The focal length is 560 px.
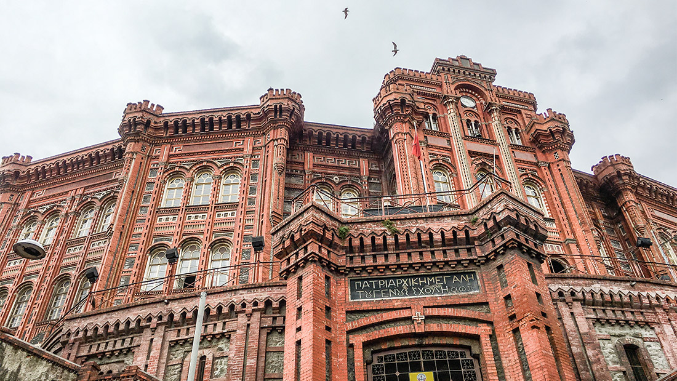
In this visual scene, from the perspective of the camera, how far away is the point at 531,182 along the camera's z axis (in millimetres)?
29312

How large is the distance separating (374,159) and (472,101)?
7.38 meters

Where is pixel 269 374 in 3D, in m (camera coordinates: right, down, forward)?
(-2.00, 5.36, 16.25)

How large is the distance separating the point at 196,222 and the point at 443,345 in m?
15.3

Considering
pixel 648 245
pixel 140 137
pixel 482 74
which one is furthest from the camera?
pixel 482 74

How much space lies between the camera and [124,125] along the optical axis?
29.7 m

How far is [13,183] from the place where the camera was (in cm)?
3183

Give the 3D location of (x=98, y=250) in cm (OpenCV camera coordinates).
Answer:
(-1166, 293, 2706)

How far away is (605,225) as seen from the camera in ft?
105

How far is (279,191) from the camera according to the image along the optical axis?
26.4m

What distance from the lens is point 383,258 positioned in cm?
1576

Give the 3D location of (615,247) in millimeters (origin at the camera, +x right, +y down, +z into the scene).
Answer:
(15296, 3165, 30844)

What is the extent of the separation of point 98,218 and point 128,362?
42.4 feet

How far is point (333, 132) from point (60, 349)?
55.8 ft

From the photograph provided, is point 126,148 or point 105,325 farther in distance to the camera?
point 126,148

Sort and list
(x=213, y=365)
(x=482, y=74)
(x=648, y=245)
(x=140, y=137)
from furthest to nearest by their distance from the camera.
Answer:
(x=482, y=74) > (x=140, y=137) > (x=648, y=245) > (x=213, y=365)

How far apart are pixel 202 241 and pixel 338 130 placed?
32.8 ft

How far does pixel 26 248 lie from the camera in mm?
15797

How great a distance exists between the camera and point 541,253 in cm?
1564

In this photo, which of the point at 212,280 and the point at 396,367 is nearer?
the point at 396,367

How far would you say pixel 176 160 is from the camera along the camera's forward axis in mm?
28906

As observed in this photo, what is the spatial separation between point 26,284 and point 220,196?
1031 centimetres
